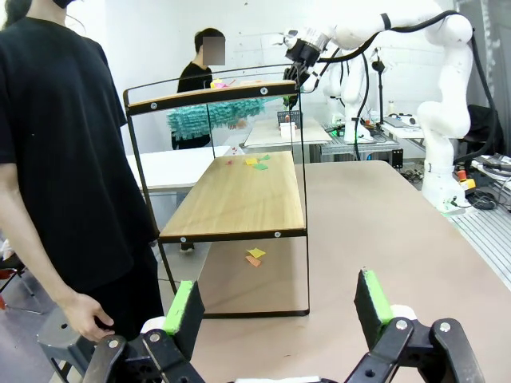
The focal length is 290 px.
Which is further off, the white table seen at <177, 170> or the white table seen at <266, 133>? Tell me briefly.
That's the white table seen at <266, 133>.

